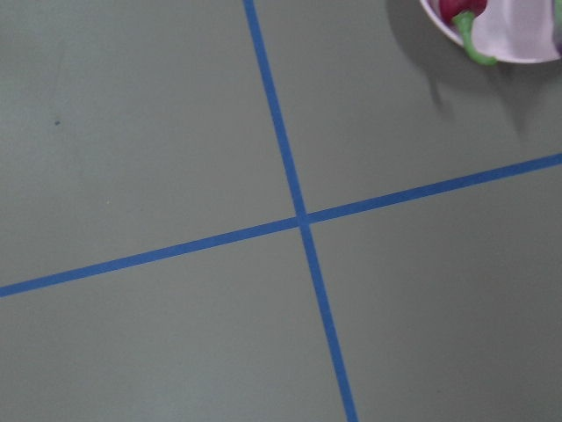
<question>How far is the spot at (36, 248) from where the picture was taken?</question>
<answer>0.412 m.</answer>
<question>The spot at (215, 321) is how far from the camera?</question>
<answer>0.397 m.</answer>
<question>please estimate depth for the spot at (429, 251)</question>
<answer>0.381 m.</answer>
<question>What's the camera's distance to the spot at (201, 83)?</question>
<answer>0.400 m.</answer>
